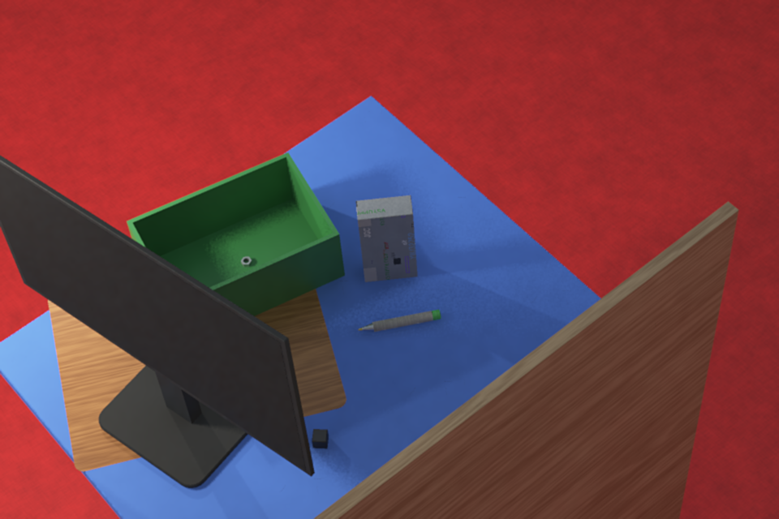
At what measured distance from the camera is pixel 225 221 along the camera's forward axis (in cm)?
289.1

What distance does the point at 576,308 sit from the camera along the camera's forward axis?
2.769 meters

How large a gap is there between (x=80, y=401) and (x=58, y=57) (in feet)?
5.751

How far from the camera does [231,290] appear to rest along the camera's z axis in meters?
2.710

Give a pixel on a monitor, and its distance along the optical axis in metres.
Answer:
[160,335], 2.435 metres

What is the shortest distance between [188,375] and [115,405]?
27.1 cm

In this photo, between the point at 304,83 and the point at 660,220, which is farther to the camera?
the point at 304,83

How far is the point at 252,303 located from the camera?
2.766 m

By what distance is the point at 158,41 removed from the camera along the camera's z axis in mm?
4273

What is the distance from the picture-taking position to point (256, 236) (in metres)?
2.889

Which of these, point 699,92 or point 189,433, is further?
point 699,92

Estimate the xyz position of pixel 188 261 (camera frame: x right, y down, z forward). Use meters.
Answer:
(-0.347, 0.004, 2.865)

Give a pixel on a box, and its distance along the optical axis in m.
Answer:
[387, 238], 2.725 m

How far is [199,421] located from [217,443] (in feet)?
0.174

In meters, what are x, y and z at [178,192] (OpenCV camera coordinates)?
(-0.506, -0.161, 3.983)

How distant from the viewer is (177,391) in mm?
2600

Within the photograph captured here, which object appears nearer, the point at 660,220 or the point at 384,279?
the point at 384,279

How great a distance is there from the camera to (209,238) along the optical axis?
289.1 cm

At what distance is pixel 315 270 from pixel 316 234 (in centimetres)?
11.0
